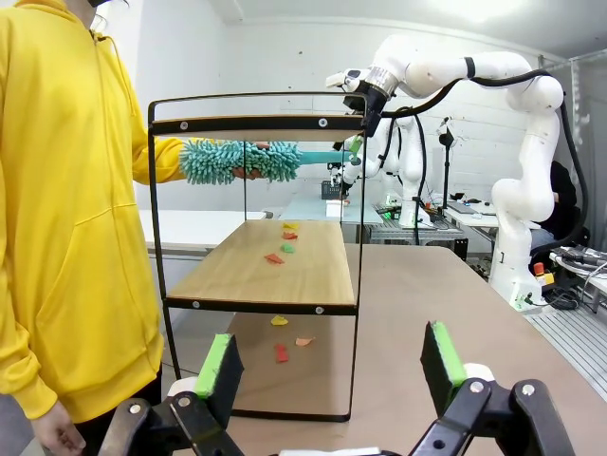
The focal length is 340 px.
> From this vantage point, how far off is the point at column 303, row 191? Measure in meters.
The point at column 303, row 191 sits about 3.597 m away.
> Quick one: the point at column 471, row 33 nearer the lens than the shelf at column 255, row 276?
no
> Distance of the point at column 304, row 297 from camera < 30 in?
yes
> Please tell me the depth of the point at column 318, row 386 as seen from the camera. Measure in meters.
Looks like 0.443 m.
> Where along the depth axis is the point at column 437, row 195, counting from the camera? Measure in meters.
The camera is 2.976 m from the point at column 437, row 195.
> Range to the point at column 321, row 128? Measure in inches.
That's 11.3 in.
